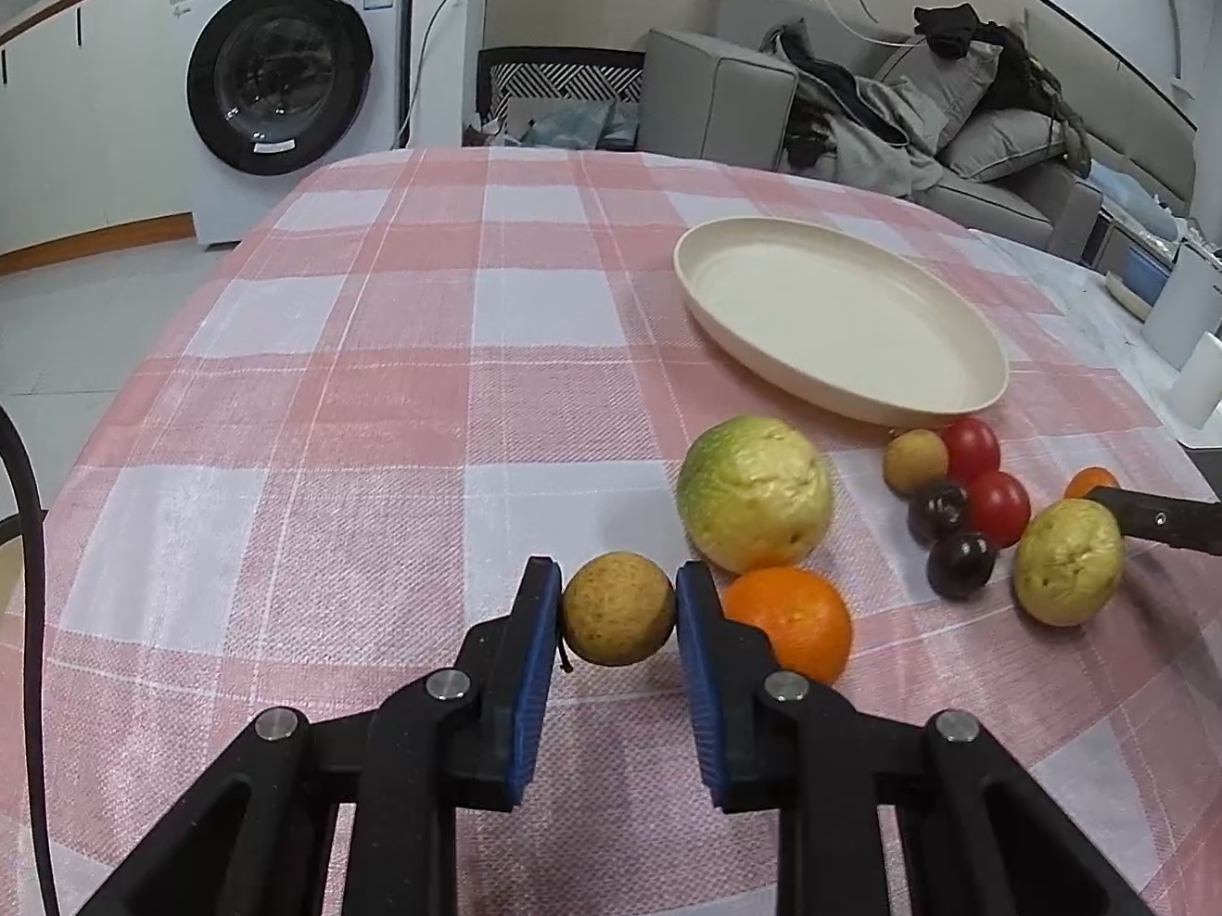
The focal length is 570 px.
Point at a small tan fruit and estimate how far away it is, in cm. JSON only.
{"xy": [918, 455], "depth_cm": 20.2}
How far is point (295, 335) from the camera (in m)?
0.245
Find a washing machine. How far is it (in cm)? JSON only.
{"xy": [289, 16], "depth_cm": 86.8}
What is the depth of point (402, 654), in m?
0.143
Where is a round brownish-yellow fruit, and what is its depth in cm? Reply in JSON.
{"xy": [1067, 560], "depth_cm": 14.8}
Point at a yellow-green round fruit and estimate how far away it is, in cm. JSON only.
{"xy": [753, 480], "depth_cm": 15.3}
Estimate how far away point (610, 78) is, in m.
1.599
